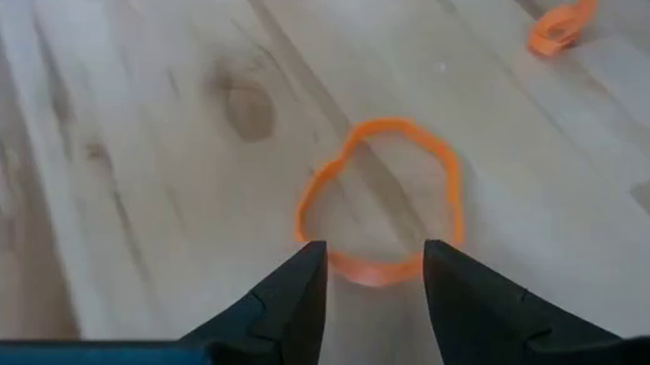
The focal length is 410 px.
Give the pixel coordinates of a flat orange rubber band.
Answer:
(377, 206)

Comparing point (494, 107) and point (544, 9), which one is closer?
point (494, 107)

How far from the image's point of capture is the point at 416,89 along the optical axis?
16.1 centimetres

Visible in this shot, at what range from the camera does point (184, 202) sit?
0.12 metres

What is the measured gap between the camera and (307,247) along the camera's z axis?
0.326 feet

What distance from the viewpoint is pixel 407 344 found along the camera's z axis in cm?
10.9

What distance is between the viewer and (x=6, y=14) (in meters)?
0.15

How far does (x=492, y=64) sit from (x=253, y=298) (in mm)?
154

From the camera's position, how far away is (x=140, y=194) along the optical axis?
0.12 m

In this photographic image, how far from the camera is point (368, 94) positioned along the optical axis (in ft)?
0.51

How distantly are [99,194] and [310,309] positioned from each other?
0.08 meters

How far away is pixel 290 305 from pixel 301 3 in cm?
14.8

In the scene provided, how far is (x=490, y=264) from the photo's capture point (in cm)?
12.5

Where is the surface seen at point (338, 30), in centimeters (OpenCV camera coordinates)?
(0.6, -6.5, 17.3)

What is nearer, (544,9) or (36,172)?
(36,172)

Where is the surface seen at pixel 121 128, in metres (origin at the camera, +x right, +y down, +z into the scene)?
(-0.065, -0.017, 0.132)

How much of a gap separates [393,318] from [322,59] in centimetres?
10.3
